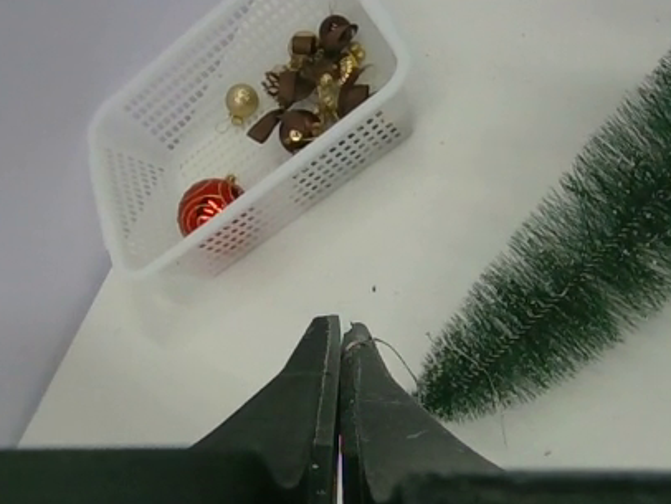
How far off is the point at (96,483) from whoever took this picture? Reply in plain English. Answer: About 3.3 centimeters.
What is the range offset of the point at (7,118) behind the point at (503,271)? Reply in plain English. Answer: Approximately 14.2 centimeters.
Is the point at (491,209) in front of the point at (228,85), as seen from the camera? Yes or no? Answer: Yes.
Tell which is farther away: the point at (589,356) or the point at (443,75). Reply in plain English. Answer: The point at (443,75), I'd say.
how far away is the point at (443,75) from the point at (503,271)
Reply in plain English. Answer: Around 23.1 centimeters.
